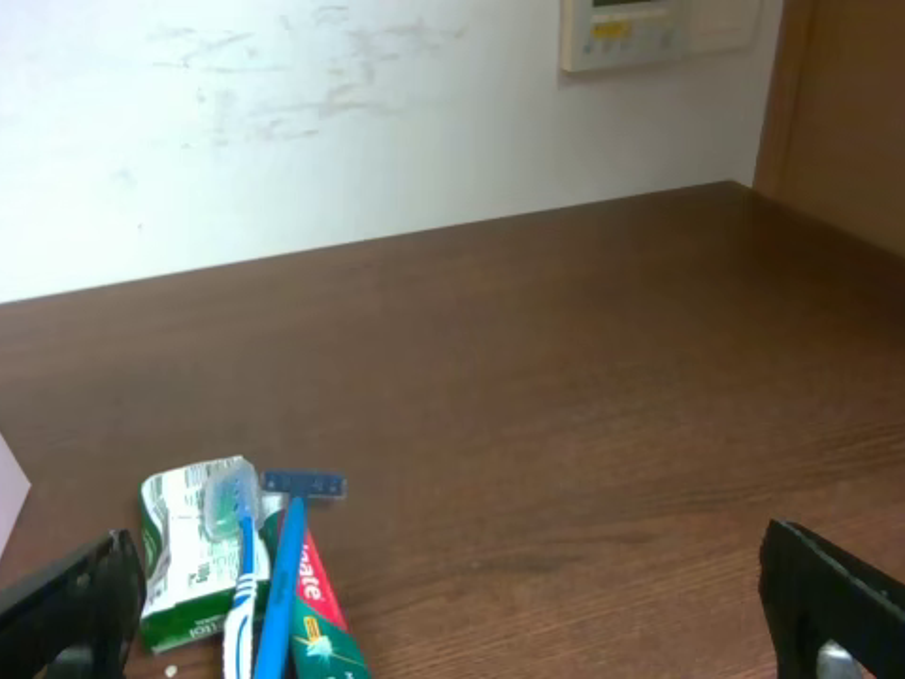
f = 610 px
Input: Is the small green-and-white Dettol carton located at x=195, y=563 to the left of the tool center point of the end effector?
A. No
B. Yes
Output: B.
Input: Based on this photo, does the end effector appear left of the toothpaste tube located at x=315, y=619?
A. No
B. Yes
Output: A.
